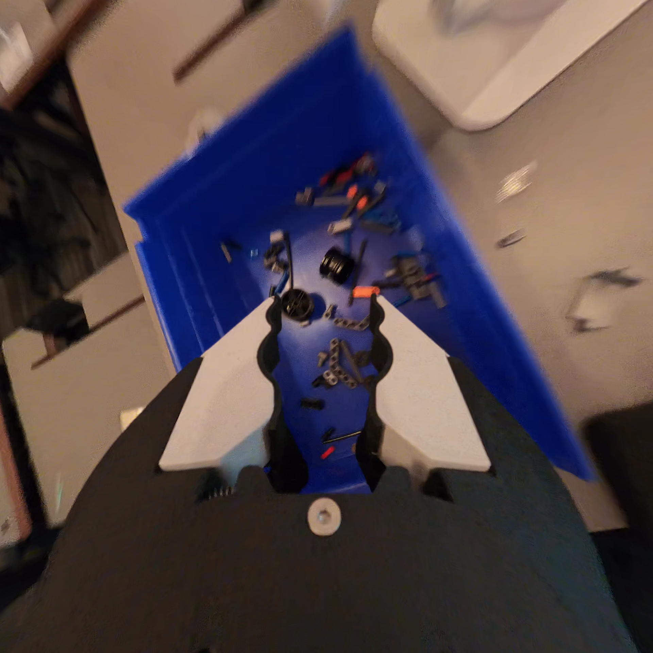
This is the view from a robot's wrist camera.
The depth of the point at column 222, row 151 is 8 inches.
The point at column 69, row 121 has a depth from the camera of 60 inches.
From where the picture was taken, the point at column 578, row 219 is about 8 inches away.
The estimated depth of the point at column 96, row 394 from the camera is 37 inches.
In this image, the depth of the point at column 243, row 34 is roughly 12 inches.
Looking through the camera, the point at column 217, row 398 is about 3 inches away.
